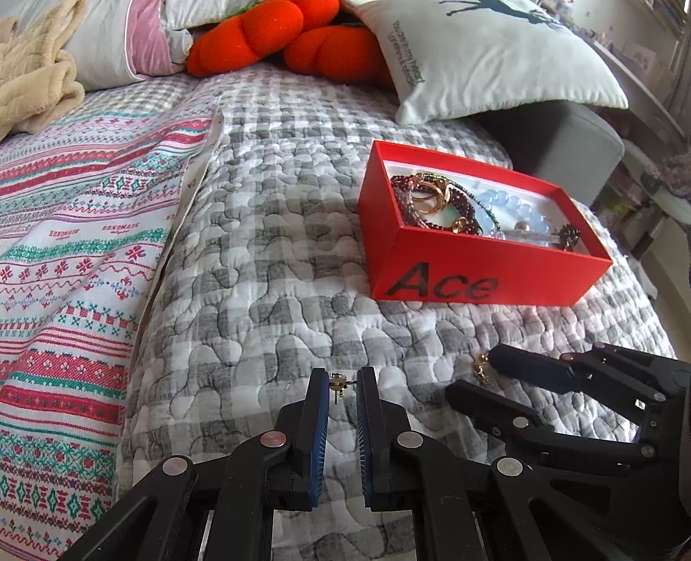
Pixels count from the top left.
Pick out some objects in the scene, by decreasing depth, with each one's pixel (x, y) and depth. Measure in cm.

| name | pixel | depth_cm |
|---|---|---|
| orange plush toy | [347, 54] | 46.0 |
| gray cushion | [566, 145] | 35.5 |
| white pillow | [445, 59] | 34.4 |
| light blue bead bracelet | [529, 219] | 21.2 |
| red box | [404, 263] | 16.7 |

